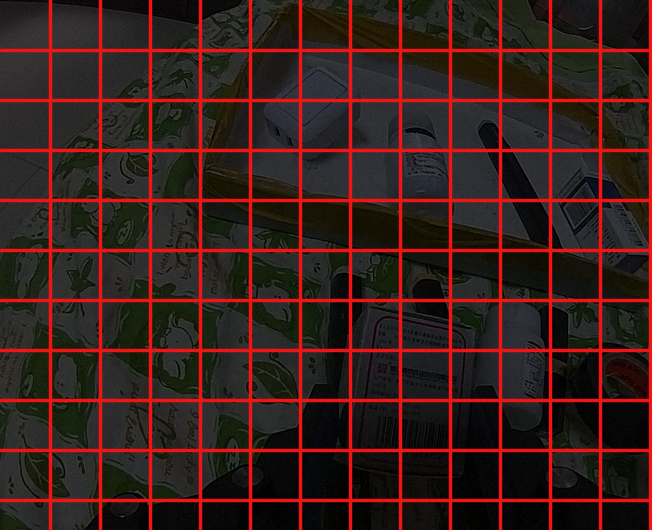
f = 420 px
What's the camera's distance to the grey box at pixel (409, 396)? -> 0.110 meters
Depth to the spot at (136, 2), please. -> 1.276 meters
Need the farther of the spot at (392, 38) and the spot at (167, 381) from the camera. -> the spot at (392, 38)
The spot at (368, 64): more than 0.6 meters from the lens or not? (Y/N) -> N
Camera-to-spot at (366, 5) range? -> 0.361 meters
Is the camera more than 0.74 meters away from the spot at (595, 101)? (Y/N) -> N
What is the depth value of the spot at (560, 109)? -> 0.316 meters
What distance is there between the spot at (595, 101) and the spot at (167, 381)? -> 0.477 meters
